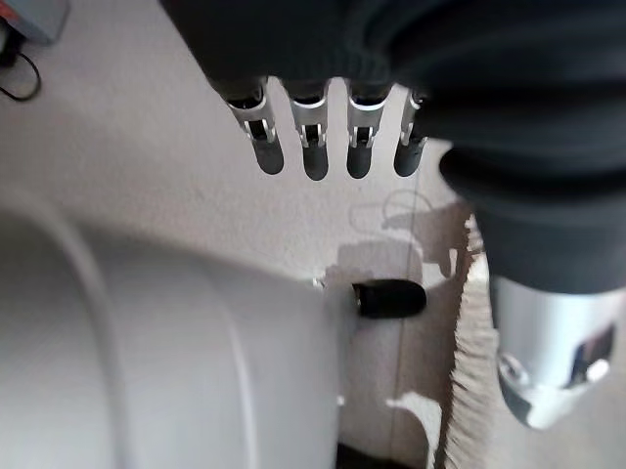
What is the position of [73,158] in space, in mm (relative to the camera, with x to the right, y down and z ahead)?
(-546, -207, 680)

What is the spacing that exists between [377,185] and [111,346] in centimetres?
52.3

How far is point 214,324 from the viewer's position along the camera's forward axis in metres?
0.124

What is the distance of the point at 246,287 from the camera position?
154 millimetres

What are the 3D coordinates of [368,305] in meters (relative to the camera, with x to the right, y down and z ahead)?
(0.081, 0.089, 0.510)

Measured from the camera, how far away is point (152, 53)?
65.9 centimetres

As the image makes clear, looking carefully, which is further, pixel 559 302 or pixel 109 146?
pixel 109 146

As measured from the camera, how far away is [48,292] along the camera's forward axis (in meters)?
0.082

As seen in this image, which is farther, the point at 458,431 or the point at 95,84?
the point at 95,84

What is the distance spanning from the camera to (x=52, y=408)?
71 millimetres

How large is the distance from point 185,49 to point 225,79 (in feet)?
2.368

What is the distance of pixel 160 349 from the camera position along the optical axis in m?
0.101

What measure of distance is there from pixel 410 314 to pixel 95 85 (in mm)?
827

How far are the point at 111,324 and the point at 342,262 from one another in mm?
484

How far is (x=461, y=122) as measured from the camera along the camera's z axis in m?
0.061

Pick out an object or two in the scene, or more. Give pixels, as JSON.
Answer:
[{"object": "floor", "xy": [138, 137]}]

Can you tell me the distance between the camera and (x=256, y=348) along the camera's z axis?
14.3 cm

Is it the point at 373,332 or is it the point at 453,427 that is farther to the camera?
the point at 373,332
